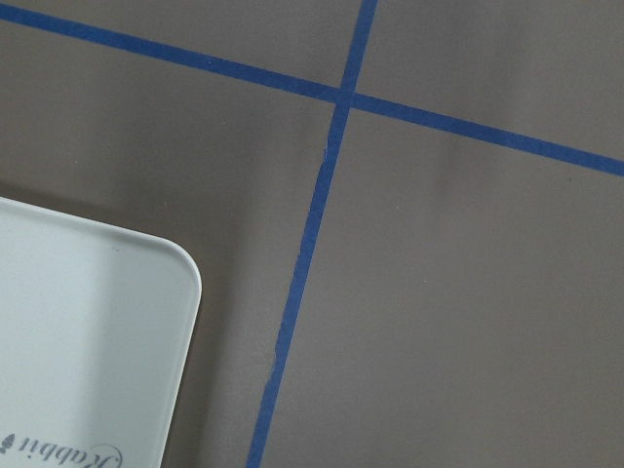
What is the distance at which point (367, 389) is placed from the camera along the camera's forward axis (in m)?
0.323

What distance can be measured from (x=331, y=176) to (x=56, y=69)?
0.194m

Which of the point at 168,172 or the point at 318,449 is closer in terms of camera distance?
the point at 168,172

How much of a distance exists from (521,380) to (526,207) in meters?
0.125

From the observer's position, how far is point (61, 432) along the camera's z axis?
1.043 ft

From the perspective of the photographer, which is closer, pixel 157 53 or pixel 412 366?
pixel 157 53

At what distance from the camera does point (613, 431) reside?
0.329 m

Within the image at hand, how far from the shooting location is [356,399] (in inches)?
12.73

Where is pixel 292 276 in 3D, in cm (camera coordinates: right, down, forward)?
(-1.3, 3.0, 31.2)

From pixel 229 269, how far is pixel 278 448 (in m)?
0.136

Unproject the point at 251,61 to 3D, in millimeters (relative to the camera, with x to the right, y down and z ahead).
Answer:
(-40, -112, 296)

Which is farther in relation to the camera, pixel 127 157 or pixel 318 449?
pixel 318 449

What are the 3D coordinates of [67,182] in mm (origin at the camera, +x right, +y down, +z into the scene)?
(-165, -34, 303)

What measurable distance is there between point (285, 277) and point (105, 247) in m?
0.123

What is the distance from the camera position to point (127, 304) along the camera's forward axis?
309 mm

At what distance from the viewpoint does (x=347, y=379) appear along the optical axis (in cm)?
32.1

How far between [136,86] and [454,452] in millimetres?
341

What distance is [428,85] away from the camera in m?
0.300

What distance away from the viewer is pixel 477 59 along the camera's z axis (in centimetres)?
29.8

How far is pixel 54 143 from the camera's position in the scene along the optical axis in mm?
300

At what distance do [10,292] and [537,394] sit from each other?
378mm
